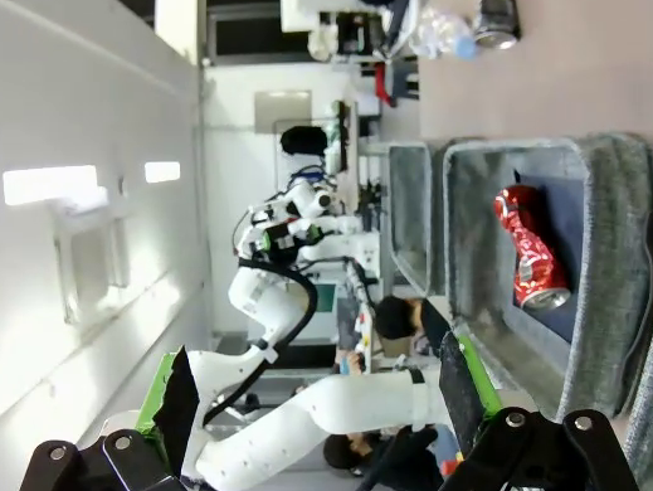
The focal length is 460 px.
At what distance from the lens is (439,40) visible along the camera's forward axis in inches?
24.60

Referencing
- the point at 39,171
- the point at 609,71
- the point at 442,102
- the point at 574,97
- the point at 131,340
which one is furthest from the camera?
the point at 131,340

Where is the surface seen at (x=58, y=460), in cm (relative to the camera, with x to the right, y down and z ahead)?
(-5.9, 4.8, 8.2)

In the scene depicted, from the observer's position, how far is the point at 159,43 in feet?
13.442

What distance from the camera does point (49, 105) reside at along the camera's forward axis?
2.304 meters

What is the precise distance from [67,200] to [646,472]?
9.797 feet

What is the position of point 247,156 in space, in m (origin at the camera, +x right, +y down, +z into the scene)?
(-0.947, -1.064, 5.389)

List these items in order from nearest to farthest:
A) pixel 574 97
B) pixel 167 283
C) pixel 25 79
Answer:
pixel 574 97, pixel 25 79, pixel 167 283

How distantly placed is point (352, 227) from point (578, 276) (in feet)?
6.675

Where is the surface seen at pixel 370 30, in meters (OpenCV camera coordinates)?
(0.460, -2.131, 4.232)

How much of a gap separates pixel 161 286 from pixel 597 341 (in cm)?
417.5

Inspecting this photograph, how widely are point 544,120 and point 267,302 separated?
70.9 cm

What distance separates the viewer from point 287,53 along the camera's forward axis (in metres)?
5.315

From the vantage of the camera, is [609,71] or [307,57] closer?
[609,71]

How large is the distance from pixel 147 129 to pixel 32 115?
1.792m

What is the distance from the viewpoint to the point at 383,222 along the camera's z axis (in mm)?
2217

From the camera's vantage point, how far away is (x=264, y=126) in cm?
536.5

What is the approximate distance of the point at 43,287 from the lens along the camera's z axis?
223.9 cm

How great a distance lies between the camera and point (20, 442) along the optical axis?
1.827 m

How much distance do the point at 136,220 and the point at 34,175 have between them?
1.449m

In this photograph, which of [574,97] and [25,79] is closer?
[574,97]

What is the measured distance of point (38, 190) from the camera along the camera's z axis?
2.216 m

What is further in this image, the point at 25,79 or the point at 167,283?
the point at 167,283
